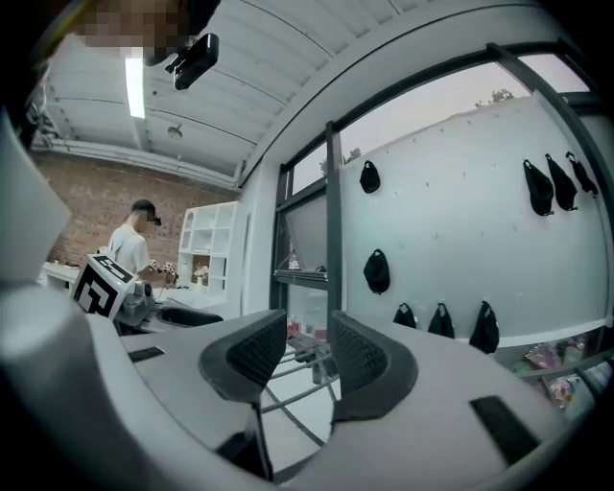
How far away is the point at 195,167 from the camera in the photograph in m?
1.730

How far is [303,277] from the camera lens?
1.179 meters

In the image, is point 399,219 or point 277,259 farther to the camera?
point 277,259

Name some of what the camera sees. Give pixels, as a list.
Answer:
- brick wall [86, 207]

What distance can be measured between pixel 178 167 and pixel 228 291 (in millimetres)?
1975

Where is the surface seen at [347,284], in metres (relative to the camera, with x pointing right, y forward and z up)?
(0.276, 0.942, -0.312)

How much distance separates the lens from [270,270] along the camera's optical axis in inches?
63.31

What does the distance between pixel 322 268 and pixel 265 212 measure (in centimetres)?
97.3

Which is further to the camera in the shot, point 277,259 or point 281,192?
point 281,192

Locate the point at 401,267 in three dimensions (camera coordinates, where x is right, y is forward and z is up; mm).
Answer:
(507, 694, -154)

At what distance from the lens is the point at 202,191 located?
2123mm

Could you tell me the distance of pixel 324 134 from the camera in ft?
4.413

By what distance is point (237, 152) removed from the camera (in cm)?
198.4

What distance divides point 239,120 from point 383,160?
1.757 metres

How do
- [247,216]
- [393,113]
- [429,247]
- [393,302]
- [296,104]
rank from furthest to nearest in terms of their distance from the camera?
[247,216]
[296,104]
[393,113]
[393,302]
[429,247]

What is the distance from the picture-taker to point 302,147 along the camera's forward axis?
1.590 m

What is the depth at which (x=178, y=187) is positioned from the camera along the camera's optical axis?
1859 mm

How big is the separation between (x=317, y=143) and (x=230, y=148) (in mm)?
1393
